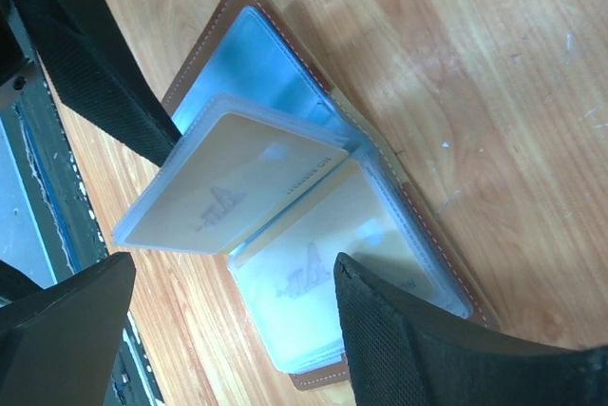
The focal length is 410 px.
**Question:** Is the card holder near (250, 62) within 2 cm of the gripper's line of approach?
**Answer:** Nope

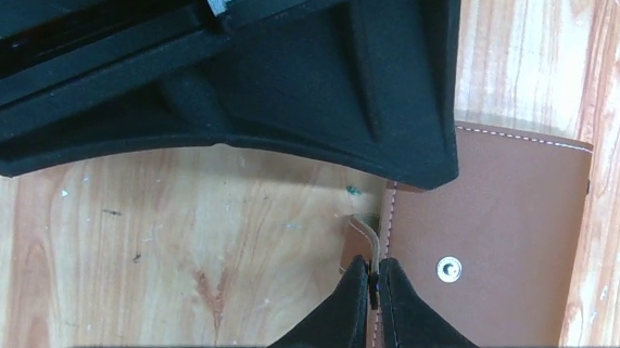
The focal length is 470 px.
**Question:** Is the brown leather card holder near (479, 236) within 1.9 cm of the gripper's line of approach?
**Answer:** Nope

